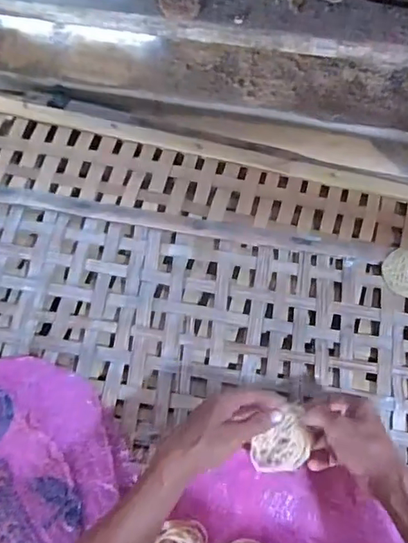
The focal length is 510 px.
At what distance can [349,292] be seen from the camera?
66.3 cm

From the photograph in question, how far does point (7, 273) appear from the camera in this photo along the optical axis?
2.323 feet

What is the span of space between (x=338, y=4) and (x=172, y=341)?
20.29 inches

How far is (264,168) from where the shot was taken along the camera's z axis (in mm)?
736

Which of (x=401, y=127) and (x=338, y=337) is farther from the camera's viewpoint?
(x=401, y=127)

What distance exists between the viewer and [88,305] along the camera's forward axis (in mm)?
685

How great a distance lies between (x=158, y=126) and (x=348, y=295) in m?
0.375

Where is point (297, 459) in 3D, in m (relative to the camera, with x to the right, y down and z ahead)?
(0.104, 0.209, 0.551)

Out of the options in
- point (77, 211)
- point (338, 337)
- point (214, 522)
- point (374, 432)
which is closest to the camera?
point (374, 432)

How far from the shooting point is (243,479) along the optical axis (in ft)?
1.884

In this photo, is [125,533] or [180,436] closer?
[125,533]

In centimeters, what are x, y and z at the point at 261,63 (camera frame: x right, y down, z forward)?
(9.2, -32.6, 78.8)

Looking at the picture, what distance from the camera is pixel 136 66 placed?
799 mm

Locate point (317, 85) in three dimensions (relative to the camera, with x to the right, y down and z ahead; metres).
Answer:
(0.178, -0.291, 0.771)

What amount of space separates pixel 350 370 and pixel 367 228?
0.208 m

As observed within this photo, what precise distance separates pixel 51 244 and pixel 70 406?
221 mm

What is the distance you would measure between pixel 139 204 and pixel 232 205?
0.432ft

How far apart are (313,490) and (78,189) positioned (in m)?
0.513

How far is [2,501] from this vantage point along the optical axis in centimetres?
59.4

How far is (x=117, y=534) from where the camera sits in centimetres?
45.0

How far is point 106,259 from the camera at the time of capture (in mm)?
708

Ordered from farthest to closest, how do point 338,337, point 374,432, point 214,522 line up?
point 338,337 > point 214,522 > point 374,432
